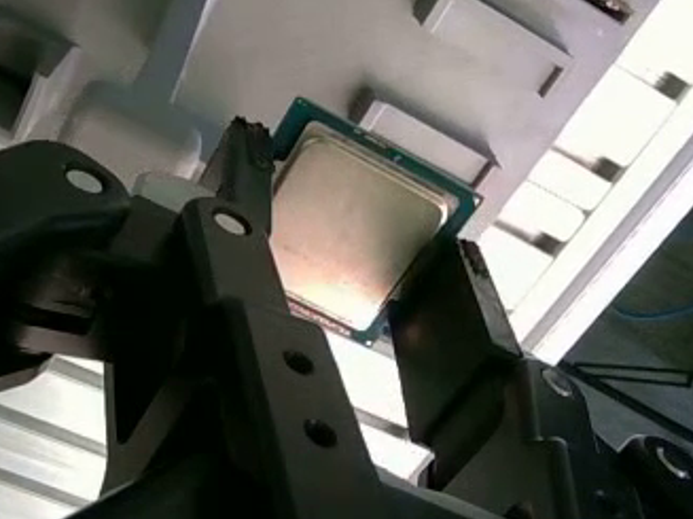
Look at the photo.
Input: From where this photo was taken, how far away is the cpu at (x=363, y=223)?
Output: I'd estimate 14.9 cm.
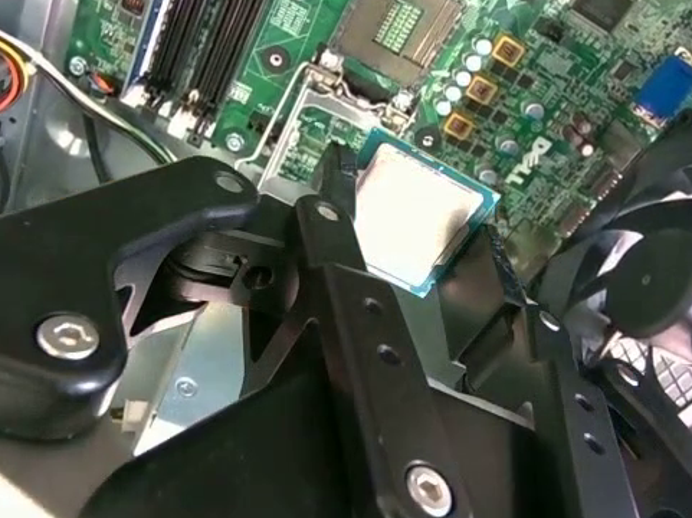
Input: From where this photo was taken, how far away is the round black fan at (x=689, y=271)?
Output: I'd estimate 16.4 cm.
